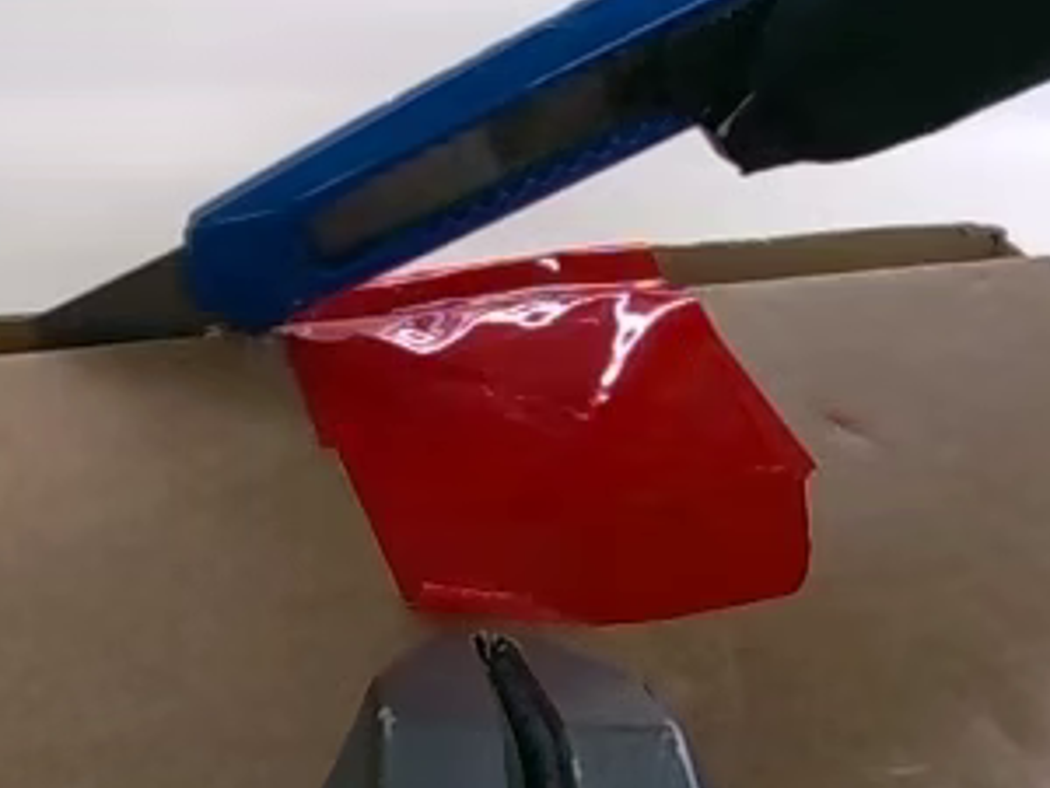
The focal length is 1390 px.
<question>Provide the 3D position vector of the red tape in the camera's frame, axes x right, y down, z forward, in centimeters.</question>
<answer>1.5, -1.3, 12.6</answer>
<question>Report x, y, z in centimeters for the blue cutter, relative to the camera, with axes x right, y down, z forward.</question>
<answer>1.7, -4.7, 13.0</answer>
